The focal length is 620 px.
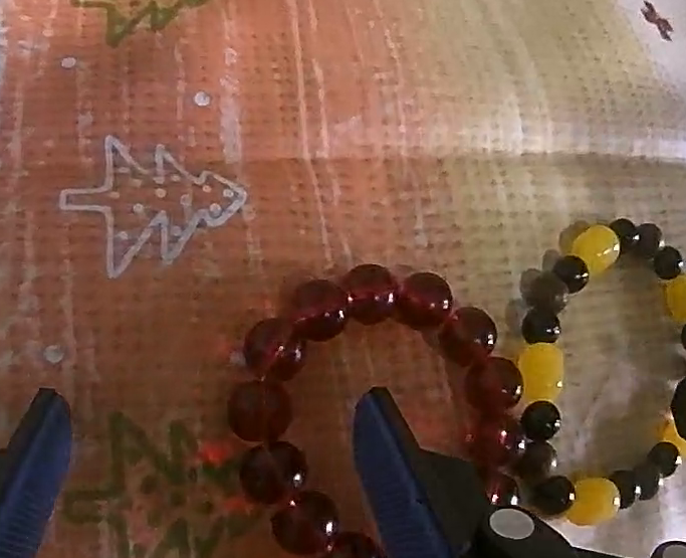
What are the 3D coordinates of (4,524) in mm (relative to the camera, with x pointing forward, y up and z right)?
(72, -35, -45)

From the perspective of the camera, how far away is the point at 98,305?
12.3 cm

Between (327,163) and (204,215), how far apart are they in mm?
33

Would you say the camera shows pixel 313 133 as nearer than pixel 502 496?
No

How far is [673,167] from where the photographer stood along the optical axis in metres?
0.181

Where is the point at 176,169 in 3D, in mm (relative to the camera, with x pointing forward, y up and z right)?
(138, 25, -38)

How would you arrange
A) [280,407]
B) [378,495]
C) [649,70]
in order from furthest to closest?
[649,70]
[280,407]
[378,495]

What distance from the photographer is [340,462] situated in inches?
5.03

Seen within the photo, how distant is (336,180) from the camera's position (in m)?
0.148

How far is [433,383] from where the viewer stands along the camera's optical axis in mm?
138

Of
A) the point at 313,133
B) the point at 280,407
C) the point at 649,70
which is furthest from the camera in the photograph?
the point at 649,70

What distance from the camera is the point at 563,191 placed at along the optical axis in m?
0.164

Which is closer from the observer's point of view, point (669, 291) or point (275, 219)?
point (275, 219)

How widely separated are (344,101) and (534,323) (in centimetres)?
7.3

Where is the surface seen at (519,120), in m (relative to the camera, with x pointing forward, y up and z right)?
(0.168, 0.044, 0.052)

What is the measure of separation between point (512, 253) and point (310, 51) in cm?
7.4

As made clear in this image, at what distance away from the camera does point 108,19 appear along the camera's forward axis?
5.72 inches

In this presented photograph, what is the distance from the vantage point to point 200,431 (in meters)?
0.121

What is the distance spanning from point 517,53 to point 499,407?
4.19 inches

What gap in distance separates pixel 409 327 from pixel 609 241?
0.206ft

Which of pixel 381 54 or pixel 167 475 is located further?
pixel 381 54

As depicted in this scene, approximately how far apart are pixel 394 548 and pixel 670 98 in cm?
18.0

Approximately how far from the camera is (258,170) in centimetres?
14.3
